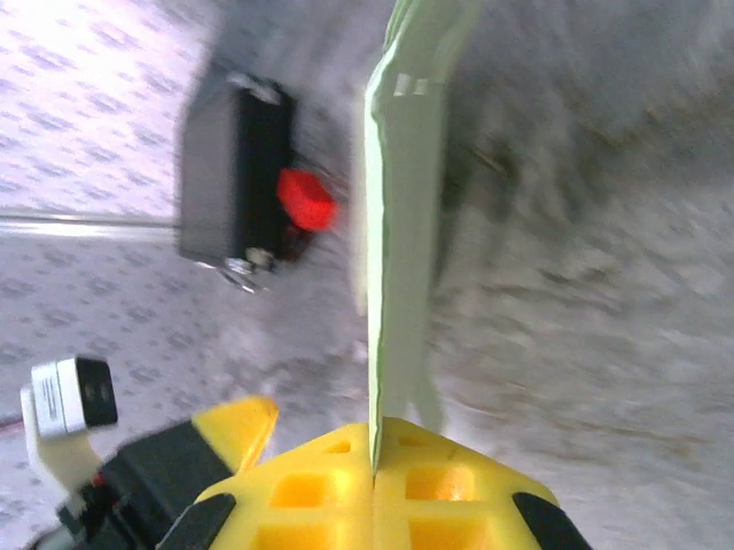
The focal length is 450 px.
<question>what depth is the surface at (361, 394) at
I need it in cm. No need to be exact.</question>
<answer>38 cm.</answer>
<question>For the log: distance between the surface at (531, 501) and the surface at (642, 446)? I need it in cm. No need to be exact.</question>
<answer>17 cm.</answer>
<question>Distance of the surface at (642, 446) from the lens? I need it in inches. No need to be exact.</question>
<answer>8 in.</answer>
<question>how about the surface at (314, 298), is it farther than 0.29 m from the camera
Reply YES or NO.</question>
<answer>YES.</answer>
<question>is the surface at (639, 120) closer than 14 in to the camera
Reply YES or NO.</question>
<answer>YES.</answer>
